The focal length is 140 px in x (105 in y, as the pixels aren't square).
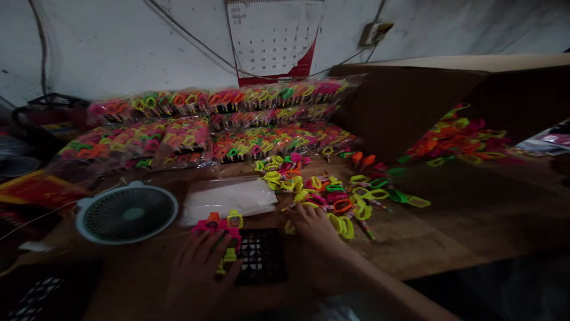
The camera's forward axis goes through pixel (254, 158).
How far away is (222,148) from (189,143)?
0.426 ft

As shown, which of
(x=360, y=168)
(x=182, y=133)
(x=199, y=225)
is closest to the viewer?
(x=199, y=225)

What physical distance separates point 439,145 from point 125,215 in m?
1.149

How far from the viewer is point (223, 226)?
0.296 meters

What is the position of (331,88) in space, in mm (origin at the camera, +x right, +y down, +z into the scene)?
(328, -394, 591)

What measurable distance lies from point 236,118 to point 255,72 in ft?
0.975

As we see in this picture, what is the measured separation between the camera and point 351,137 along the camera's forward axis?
0.594m

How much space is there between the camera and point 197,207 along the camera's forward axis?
0.437 metres

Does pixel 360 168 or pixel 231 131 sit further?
pixel 231 131

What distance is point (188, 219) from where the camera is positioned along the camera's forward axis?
1.333ft

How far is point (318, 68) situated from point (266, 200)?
867mm

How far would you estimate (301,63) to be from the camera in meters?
0.670

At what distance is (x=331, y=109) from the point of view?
0.652m

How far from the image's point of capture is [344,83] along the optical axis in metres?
0.590

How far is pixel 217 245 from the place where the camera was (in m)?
0.245

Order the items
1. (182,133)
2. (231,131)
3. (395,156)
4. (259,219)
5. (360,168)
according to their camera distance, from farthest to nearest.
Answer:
(395,156) > (231,131) > (360,168) > (182,133) > (259,219)

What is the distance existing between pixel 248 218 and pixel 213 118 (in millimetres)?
564

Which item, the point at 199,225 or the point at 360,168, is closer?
the point at 199,225

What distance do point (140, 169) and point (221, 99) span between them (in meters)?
0.497

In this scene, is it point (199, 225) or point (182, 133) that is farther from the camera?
point (182, 133)

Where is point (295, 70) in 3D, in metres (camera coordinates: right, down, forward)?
(0.204, -0.584, 0.696)

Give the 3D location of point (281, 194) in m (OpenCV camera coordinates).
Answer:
(0.092, 0.160, 0.465)

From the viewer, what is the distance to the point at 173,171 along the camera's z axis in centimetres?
48.2
